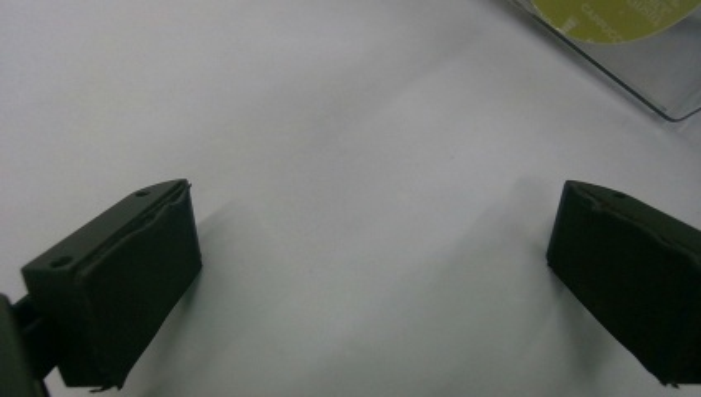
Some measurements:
**Less than 4 centimetres from the camera: is that where pixel column 389, row 301 is?**
no

**Please report the distance between the lens and pixel column 331, row 301. Tell me briefly.**
Maybe 9.3 centimetres.

**In three-dimensional space, how far apart are pixel column 600, row 131 and pixel column 93, row 124? Tell me briefly.**
Roughly 16.1 centimetres in a straight line.

**Quick one: depth of pixel column 680, row 153? Tell me briefly.**
11.0 centimetres or so.

**What's the depth to pixel column 113, row 157? Tell me briefly.**
The camera is 10.8 centimetres from pixel column 113, row 157.

**How far away from the viewer does pixel column 600, row 131 sit? Tell me briefly.**
Estimated at 11.3 centimetres.

**From this vantage point, how far off is pixel column 93, row 124? Tell me briefly.**
The depth is 11.2 centimetres.

**Would you say pixel column 233, row 239 sits under 6.1 centimetres away from the camera?**
no

